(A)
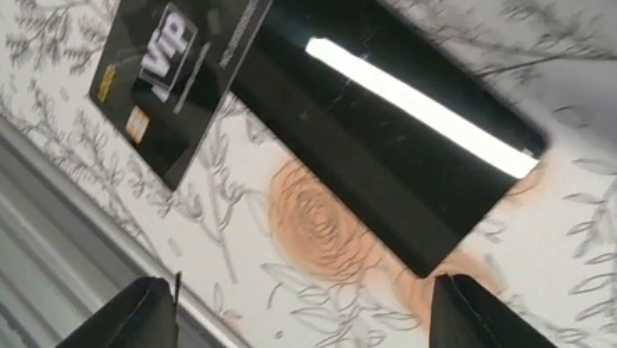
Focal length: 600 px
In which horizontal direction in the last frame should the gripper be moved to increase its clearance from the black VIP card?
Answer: right
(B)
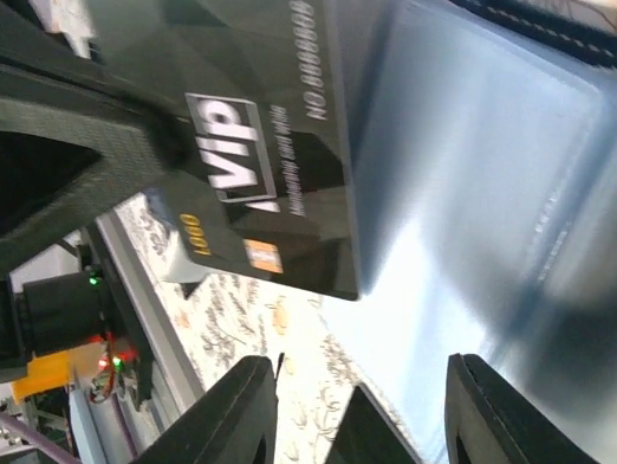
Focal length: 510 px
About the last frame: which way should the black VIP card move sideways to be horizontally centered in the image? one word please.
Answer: right
